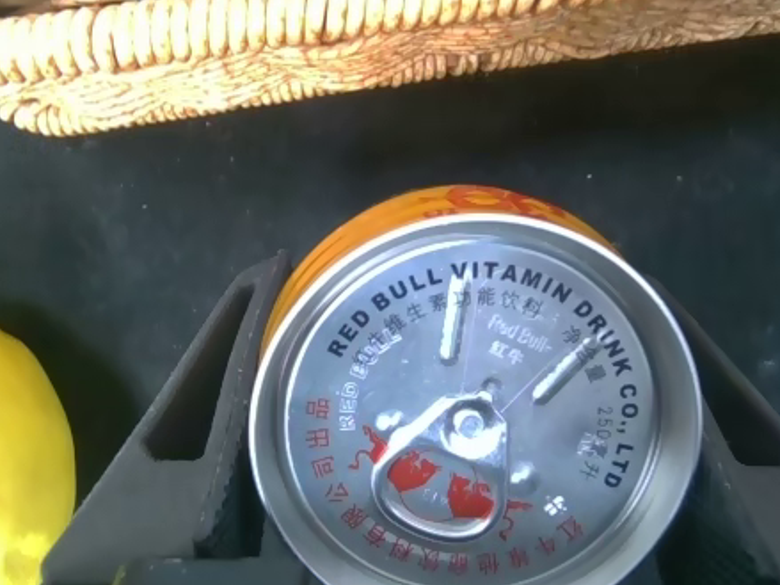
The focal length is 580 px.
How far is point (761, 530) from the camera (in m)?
0.075
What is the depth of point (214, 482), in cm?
8.0
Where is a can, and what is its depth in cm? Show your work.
Position in the image: (473, 432)
Edge pixels: (253, 400), (700, 400)
Size in pixels = 700 - 253 = 447 px
Real size ≈ 6.7 cm
Depth = focal length * real size / size in pixels = 580 * 6.7 / 447 = 8.7 cm
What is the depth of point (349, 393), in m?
0.087
